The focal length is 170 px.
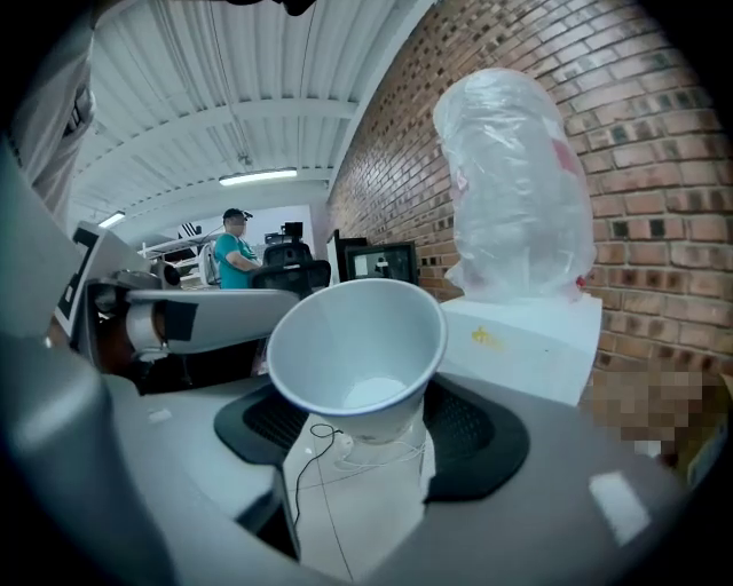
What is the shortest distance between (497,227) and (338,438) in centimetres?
113.4

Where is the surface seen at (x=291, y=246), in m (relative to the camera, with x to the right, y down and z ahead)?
(-0.441, -0.246, 0.933)

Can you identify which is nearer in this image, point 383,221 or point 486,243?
point 486,243

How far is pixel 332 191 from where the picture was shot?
272.2 centimetres

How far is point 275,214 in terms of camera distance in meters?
3.103

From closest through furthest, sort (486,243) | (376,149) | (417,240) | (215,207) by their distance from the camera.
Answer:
(486,243)
(417,240)
(376,149)
(215,207)

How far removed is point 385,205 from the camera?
4.011 feet

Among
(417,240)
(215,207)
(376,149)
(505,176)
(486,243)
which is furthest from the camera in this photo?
(215,207)

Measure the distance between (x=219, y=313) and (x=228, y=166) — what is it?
339.0 centimetres

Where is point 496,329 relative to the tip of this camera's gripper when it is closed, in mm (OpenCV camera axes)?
(184, 2, 97)

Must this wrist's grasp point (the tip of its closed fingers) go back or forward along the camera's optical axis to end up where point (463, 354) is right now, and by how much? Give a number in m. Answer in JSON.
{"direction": "forward", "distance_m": 0.160}

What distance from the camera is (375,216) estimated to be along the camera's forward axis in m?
1.416

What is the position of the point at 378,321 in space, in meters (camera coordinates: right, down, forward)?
(0.006, 0.018, 0.097)

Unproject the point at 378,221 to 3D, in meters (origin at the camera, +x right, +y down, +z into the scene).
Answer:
(0.086, -0.560, 1.370)

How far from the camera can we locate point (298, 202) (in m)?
3.028

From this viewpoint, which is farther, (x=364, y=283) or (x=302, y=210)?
(x=302, y=210)

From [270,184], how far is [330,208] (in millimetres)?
1245

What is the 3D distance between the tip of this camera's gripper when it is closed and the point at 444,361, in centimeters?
27.9

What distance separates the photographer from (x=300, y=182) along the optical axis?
9.503ft

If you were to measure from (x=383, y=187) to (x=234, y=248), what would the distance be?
1.308 m

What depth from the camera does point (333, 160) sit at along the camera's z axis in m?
2.522

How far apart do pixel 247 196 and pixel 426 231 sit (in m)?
3.410

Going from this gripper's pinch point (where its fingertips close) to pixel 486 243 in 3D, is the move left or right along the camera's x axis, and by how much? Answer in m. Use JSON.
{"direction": "right", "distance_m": 0.208}

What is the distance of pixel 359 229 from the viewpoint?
1816mm

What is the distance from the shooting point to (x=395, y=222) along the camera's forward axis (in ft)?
3.722

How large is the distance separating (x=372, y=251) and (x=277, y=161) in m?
2.752
